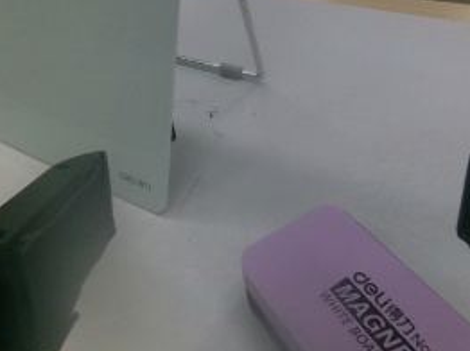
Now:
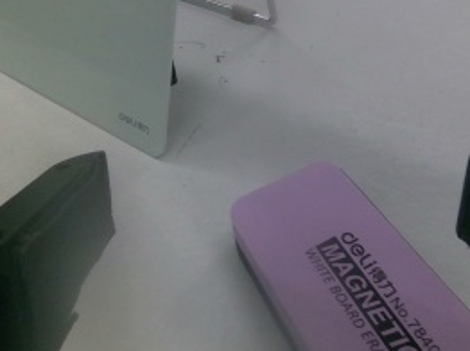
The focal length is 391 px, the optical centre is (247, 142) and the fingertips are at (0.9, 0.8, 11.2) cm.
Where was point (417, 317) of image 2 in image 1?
out of view
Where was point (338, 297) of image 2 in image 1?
[359, 338]
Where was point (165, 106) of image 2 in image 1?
[167, 162]
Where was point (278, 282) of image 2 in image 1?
[295, 327]
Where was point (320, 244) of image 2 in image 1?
[333, 286]
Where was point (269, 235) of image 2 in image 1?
[282, 281]
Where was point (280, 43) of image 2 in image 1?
[270, 96]
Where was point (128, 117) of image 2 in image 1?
[128, 175]
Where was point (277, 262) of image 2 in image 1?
[292, 307]
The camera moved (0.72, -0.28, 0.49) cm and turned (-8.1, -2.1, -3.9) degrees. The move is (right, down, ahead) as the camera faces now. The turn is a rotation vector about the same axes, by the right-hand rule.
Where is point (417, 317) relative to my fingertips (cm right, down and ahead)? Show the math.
Match in image 1: out of view, so can't triangulate
Depth ≈ 11.9 cm
Right of the camera = (x - centre x) * depth / focal length = (417 - 247) * 11.9 / 391 = 5.2 cm
Down from the camera = (y - centre y) * depth / focal length = (317 - 142) * 11.9 / 391 = 5.3 cm
Offset = (right, down, depth) - fingertips = (5.2, 5.3, 11.9) - (0.9, 0.8, 11.2) = (4.3, 4.5, 0.7) cm
Between the fingers? no
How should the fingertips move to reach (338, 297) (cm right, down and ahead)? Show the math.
Match in image 1: (359, 338)
Lens distortion: small, but the parallax is too slight for a reliable depth
Depth ≈ 12.5 cm
Right of the camera = (x - centre x) * depth / focal length = (338 - 247) * 12.5 / 391 = 2.9 cm
Down from the camera = (y - centre y) * depth / focal length = (297 - 142) * 12.5 / 391 = 5.0 cm
Offset = (right, down, depth) - fingertips = (2.9, 5.0, 12.5) - (0.9, 0.8, 11.2) = (2.0, 4.2, 1.3) cm
Between the fingers? no
